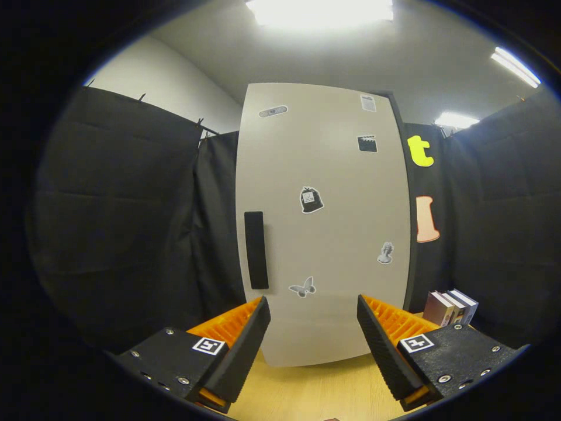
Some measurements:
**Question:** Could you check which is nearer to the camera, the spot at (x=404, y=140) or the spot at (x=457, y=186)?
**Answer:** spot at (x=404, y=140)

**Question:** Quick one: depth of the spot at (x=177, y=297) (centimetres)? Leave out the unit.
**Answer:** 89.5

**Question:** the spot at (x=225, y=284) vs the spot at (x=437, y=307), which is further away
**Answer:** spot at (x=225, y=284)

